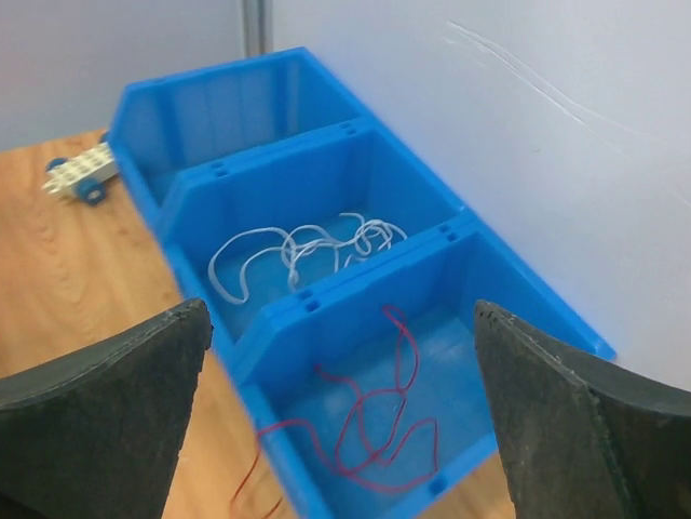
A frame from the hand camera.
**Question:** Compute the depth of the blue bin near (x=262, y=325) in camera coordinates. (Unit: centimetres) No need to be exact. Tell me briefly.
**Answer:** The depth of the blue bin near (x=262, y=325) is 33 centimetres.

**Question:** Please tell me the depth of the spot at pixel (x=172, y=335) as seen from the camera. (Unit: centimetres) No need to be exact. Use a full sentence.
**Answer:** The z-distance from the camera to the spot at pixel (x=172, y=335) is 12 centimetres.

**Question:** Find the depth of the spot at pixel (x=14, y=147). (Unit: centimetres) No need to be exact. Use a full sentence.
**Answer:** The distance between the lens and the spot at pixel (x=14, y=147) is 58 centimetres.

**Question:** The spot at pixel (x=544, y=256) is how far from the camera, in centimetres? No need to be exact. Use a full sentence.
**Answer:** The z-distance from the camera to the spot at pixel (x=544, y=256) is 36 centimetres.

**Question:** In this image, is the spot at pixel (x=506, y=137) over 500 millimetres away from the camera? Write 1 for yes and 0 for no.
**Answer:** 0

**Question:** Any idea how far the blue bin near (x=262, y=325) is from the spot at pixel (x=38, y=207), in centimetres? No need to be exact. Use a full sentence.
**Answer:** The distance separating the blue bin near (x=262, y=325) and the spot at pixel (x=38, y=207) is roughly 34 centimetres.

